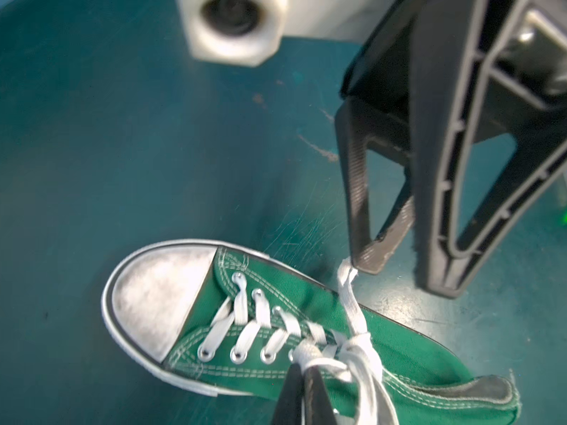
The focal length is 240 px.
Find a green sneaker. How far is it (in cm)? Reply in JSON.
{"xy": [212, 313], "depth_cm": 14.6}
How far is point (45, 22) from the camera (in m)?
0.254
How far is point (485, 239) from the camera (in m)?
0.075
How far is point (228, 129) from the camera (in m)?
0.250
